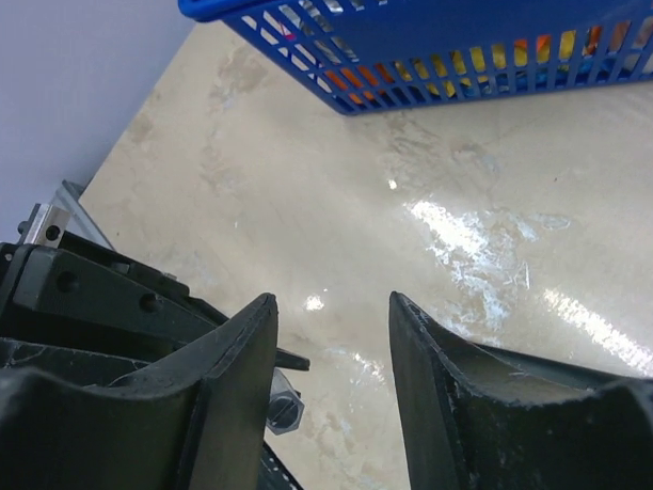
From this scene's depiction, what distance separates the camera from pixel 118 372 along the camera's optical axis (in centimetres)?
16.2

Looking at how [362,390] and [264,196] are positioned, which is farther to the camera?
[264,196]

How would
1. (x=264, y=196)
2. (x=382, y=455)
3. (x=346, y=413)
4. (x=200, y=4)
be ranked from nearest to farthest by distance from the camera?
(x=200, y=4)
(x=382, y=455)
(x=346, y=413)
(x=264, y=196)

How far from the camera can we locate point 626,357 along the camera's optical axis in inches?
11.81

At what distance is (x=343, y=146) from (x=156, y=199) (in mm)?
276

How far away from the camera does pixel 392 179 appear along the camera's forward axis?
419 millimetres

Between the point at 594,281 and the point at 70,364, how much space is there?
346 mm

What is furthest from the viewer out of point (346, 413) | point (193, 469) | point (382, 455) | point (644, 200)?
point (346, 413)

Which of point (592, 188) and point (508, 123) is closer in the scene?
point (592, 188)

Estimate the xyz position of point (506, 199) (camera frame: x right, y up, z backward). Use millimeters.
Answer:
(158, 40, -365)

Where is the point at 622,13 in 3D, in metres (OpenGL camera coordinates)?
(0.187, 0.146, -0.260)

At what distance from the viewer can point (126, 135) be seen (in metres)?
0.632

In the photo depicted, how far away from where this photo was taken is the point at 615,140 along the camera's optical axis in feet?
1.104

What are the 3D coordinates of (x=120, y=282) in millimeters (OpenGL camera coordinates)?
(-80, -15, -164)

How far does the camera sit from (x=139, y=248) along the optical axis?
1.844 ft

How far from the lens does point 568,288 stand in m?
0.327

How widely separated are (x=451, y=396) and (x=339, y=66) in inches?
13.24

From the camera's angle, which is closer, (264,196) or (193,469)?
(193,469)

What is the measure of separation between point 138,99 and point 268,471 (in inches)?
21.95

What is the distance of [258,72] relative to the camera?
53.8 cm

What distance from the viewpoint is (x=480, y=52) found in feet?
1.059

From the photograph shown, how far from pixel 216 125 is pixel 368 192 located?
24.6cm

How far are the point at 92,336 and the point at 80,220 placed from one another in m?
0.533
